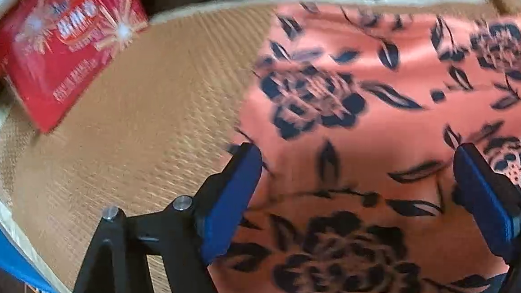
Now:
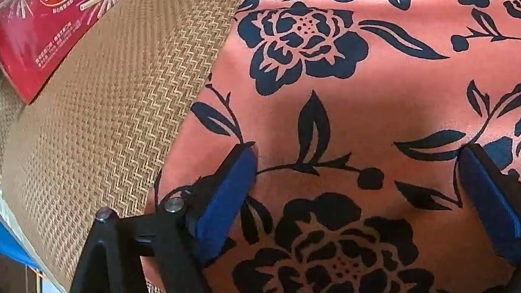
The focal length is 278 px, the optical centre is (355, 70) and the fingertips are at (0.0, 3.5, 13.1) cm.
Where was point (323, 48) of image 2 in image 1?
[333, 106]
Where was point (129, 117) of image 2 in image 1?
[162, 154]
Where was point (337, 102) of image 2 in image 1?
[345, 146]
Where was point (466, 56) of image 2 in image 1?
[443, 106]
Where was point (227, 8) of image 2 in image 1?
[244, 63]
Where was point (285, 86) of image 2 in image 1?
[304, 134]
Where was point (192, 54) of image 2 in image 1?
[218, 103]
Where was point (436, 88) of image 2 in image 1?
[419, 132]
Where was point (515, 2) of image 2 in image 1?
[487, 56]
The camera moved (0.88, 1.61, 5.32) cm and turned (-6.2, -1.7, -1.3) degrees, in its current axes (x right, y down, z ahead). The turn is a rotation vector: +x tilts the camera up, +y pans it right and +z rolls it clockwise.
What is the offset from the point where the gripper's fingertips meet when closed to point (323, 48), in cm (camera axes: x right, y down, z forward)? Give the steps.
Match in image 1: (333, 106)
Lens distortion: small
With the camera's turn undone = (333, 106) rotated by (6.2, 1.7, 1.3) degrees = (341, 75)
Disparity in y = 75 − 48 = 27 px
Pixels from centre = 75 − 70 = 5 px
Depth = (focal length × move down − pixels from centre × move ahead) ÷ disparity = (278 × 1.61 − 5 × 5.32) ÷ 27 = (447.58 − 26.6) ÷ 27 = 420.98 ÷ 27 = 15.6 cm
Right of the camera = (x − centre x) × depth ÷ focal length = (323 − 355) × 15.6 ÷ 278 = -1.8 cm
Down from the camera = (y − centre y) × depth ÷ focal length = (48 − 70) × 15.6 ÷ 278 = -1.2 cm
Offset = (right, down, depth) − fingertips = (-1.8, -1.2, 15.6) − (0.0, 3.5, 13.1) = (-1.8, -4.7, 2.5) cm
Between the fingers? no
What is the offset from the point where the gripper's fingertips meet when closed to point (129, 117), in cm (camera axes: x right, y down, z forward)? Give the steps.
Match in image 1: (162, 154)
Lens distortion: too large to triangulate
Depth ≈ 17.9 cm
Right of the camera ≈ -19.7 cm
Down from the camera ≈ 4.1 cm
Offset = (right, down, depth) − fingertips = (-19.7, 4.1, 17.9) − (0.0, 3.5, 13.1) = (-19.7, 0.6, 4.8) cm
Between the fingers? no
